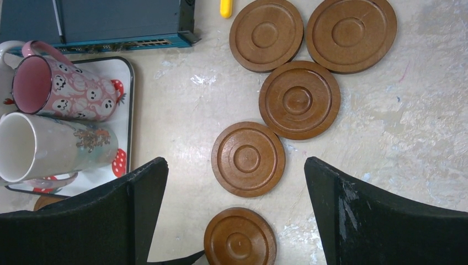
Which vertical line of a 3x3 composition grid lies closer to the pink cup: right or left?
=> Left
Would turning the camera left reduce the error in centring the pink cup?
=> Yes
